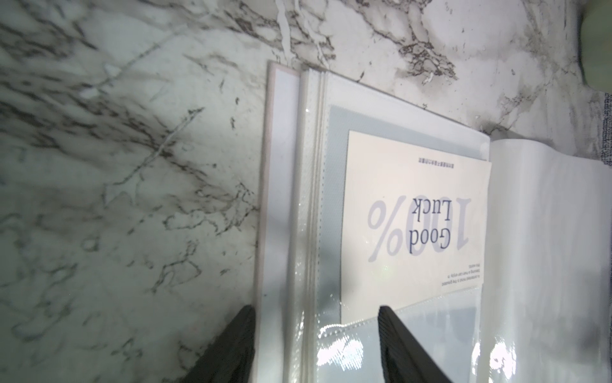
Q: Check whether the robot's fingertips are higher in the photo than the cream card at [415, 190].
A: No.
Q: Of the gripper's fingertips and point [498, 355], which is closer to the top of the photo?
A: The gripper's fingertips.
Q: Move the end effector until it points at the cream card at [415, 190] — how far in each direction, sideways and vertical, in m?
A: Right by 0.060 m / up by 0.033 m.
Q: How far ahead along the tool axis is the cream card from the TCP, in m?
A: 0.051 m.
